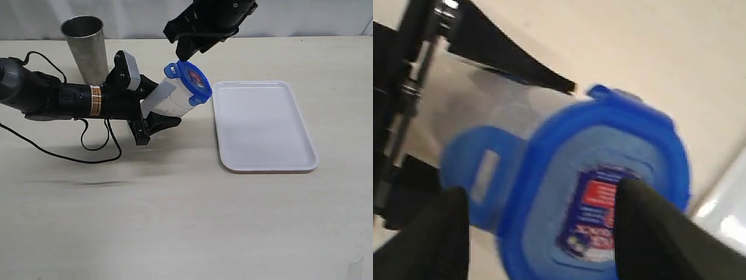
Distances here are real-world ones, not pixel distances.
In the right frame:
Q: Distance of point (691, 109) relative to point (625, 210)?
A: roughly 24.0 cm
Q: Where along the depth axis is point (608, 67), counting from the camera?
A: roughly 33.7 cm
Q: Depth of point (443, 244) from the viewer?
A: roughly 9.1 cm
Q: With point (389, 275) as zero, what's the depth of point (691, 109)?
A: roughly 25.9 cm
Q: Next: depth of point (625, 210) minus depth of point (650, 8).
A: roughly -22.8 cm
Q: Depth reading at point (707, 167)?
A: roughly 32.9 cm
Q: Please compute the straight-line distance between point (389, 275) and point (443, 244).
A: roughly 1.8 cm
